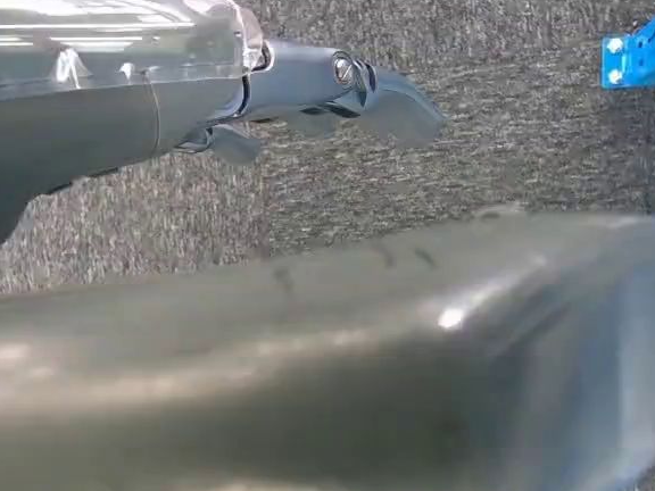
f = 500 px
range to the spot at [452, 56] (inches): 26
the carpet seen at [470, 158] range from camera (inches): 26
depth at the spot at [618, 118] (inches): 25
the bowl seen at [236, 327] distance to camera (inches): Not visible
